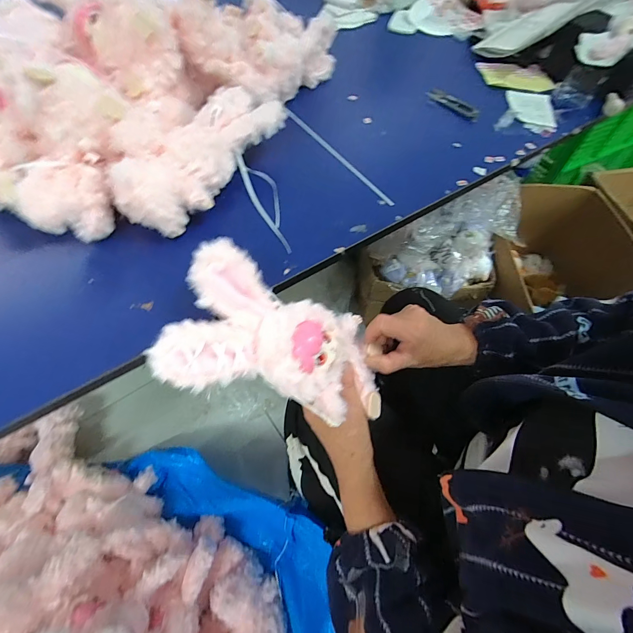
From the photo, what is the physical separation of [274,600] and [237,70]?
84.0cm

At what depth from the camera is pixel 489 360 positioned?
355 millimetres

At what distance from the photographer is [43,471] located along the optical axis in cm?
64.7

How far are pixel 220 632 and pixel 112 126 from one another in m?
0.788

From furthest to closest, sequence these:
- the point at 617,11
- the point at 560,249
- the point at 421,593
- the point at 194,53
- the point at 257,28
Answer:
the point at 560,249 > the point at 617,11 > the point at 257,28 > the point at 194,53 > the point at 421,593

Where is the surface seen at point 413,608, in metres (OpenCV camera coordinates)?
(0.078, 0.236, 0.266)

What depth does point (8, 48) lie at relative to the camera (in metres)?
0.361

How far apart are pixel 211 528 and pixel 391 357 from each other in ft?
1.752

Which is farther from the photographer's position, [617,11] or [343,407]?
[617,11]

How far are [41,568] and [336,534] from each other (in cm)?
48.0

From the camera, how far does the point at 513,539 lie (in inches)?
7.93

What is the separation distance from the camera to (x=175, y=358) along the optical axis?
27.2 centimetres

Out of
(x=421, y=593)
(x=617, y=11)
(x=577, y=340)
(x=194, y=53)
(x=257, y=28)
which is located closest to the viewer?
(x=421, y=593)

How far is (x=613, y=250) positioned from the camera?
0.928m

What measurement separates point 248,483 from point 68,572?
32.8 cm

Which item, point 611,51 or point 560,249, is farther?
point 560,249

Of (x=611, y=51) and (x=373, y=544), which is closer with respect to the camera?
(x=373, y=544)

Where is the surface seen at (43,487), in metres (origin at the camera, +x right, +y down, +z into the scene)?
(-0.517, 0.324, 0.623)

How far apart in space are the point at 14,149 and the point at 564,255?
123.0 centimetres

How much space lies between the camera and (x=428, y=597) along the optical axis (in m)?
0.269

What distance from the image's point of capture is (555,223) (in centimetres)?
92.0

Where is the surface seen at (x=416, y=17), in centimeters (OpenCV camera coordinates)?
(21.1, -63.4, 69.8)

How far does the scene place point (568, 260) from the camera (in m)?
0.980
